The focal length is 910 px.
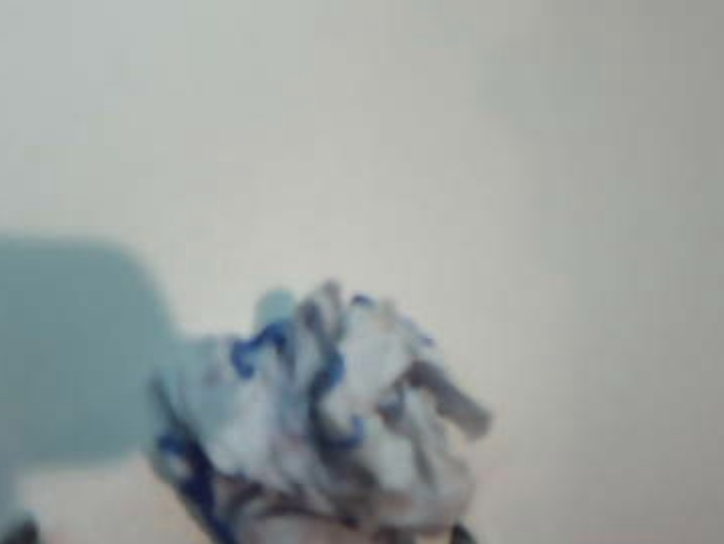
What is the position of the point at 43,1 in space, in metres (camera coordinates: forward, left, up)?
(0.119, 0.043, 0.036)

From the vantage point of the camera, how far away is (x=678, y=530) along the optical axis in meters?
0.132

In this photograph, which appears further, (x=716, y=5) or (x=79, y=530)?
(x=716, y=5)

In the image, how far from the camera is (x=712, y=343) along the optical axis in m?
0.138

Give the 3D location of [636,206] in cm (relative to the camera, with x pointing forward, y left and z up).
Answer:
(13.8, -4.1, 1.0)

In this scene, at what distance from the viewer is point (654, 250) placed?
0.450 feet

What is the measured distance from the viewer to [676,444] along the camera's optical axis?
134 millimetres

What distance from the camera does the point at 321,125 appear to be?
4.98 inches

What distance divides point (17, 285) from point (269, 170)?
3.6 cm

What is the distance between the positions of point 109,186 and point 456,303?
5.0 cm

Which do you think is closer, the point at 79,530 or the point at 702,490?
the point at 79,530

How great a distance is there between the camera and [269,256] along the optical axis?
12.2 cm

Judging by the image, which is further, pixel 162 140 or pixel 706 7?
pixel 706 7

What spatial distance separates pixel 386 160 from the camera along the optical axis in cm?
12.8

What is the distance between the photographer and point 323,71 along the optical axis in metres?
0.128

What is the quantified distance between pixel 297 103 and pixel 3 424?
5.6 centimetres

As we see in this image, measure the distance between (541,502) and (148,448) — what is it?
0.174 ft

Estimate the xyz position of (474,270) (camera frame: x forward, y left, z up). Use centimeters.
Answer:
(13.0, -1.6, 0.0)

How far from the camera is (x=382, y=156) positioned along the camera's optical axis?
0.421 feet

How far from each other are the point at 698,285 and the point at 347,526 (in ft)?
0.213

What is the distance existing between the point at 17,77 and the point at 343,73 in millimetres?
44
